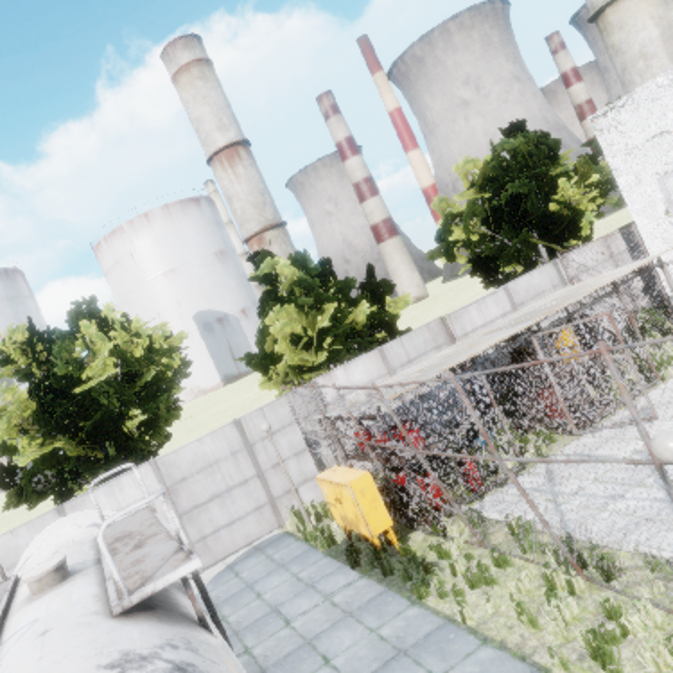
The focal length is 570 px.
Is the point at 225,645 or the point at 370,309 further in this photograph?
the point at 370,309

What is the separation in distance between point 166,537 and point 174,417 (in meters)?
14.0

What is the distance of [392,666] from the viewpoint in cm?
965

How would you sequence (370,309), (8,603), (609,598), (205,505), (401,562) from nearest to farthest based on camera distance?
1. (8,603)
2. (609,598)
3. (401,562)
4. (205,505)
5. (370,309)

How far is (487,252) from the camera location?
28.0m

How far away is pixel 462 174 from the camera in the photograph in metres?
28.2

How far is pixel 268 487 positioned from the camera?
1808 cm

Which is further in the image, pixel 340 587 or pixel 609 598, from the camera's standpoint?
pixel 340 587

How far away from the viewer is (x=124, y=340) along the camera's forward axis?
64.5ft

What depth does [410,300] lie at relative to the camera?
71.7 ft

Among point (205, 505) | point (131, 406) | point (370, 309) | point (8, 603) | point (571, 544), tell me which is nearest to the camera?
point (8, 603)

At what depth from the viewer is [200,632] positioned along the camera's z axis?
5534 mm

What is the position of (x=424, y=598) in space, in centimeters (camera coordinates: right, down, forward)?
(156, 499, 1127)

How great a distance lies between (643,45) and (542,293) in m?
10.5

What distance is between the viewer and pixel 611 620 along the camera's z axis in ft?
29.5

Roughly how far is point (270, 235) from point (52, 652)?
6527 cm

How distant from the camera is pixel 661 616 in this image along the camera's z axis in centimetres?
879

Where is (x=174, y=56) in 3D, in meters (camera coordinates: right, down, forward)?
(-19.60, -33.36, 66.63)

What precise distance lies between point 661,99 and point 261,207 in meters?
52.9

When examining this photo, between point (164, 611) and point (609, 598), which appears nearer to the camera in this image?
point (164, 611)

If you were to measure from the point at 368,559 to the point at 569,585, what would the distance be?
459 centimetres

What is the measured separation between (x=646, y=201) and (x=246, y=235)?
53001 millimetres

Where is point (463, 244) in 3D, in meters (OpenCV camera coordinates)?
(5.64, -4.23, 28.17)
